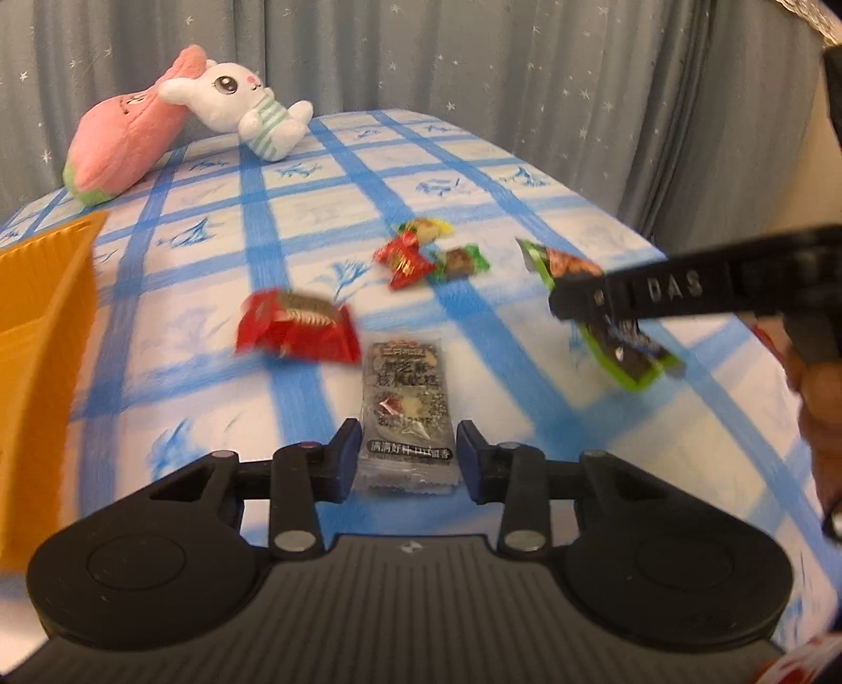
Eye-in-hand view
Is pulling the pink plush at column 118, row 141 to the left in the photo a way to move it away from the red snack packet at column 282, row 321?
Yes
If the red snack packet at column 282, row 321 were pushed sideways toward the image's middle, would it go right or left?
Right
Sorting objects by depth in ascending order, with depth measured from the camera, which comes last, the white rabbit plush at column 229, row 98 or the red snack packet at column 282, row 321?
The white rabbit plush
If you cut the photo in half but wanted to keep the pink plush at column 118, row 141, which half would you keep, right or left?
Left
